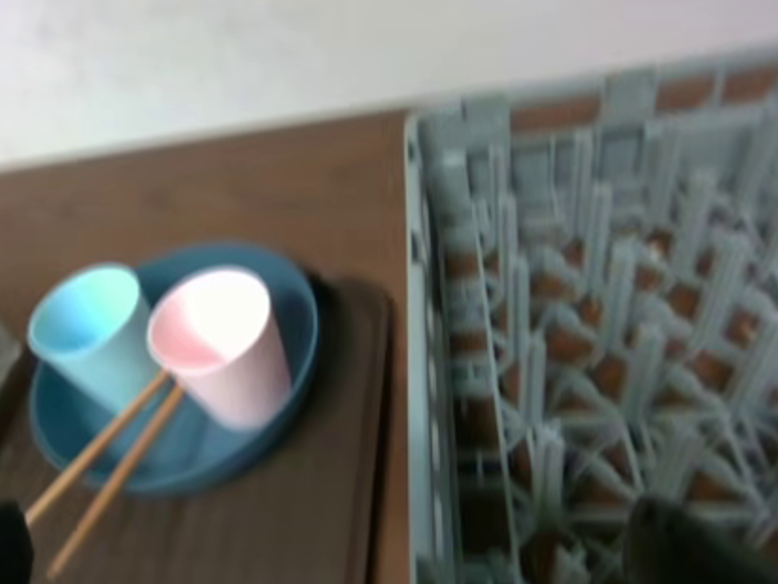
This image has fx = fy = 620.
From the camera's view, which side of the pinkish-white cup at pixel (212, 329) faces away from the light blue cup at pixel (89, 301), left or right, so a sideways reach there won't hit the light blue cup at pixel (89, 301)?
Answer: right
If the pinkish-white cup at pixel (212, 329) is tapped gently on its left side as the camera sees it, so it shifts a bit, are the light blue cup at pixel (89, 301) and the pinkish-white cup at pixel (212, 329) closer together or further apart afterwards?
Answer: further apart
